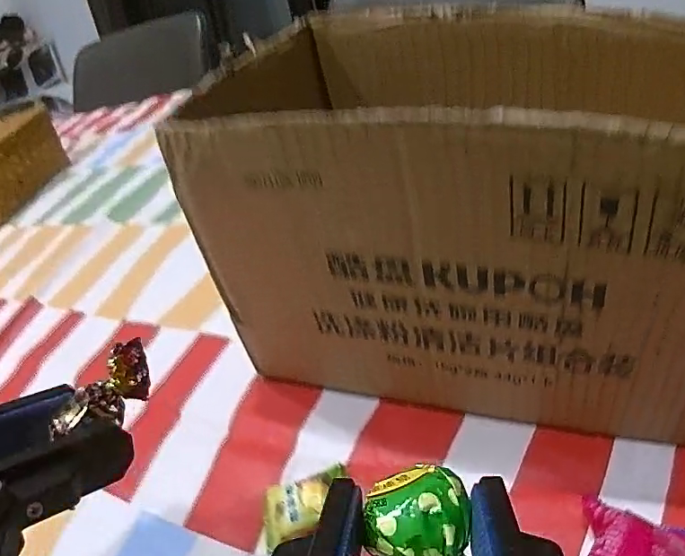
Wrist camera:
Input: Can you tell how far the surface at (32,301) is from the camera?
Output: 43.4 cm
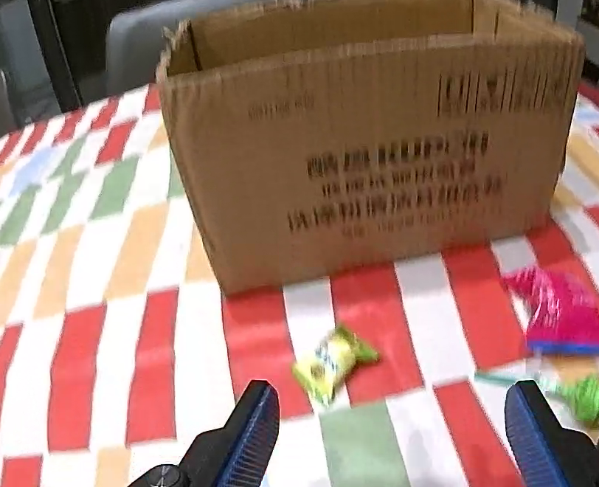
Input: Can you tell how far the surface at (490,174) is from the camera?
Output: 25.5 cm
